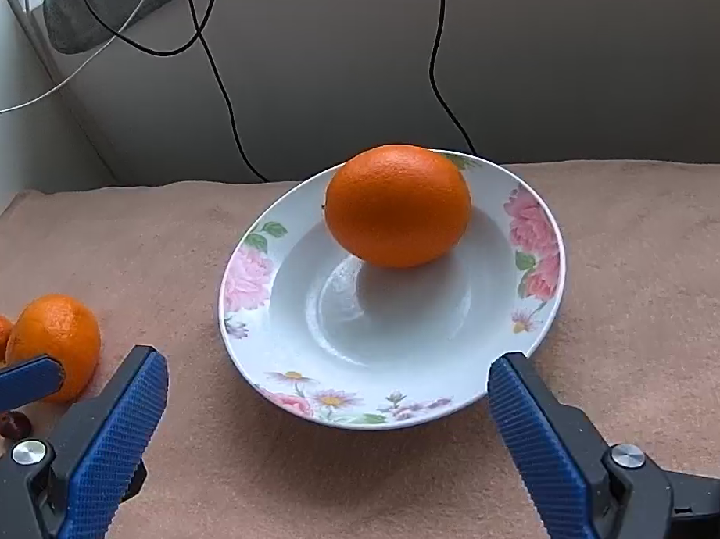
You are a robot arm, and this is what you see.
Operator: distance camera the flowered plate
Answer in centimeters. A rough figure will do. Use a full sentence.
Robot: The range from the camera to the flowered plate is 24 centimetres.
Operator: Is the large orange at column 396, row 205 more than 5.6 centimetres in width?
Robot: yes
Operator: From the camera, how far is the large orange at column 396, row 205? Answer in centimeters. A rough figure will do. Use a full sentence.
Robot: Along the camera's viewing axis, the large orange at column 396, row 205 is 23 centimetres out.
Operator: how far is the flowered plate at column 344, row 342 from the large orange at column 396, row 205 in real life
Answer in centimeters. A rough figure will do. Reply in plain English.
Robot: Straight-line distance, the large orange at column 396, row 205 to the flowered plate at column 344, row 342: 8 centimetres.
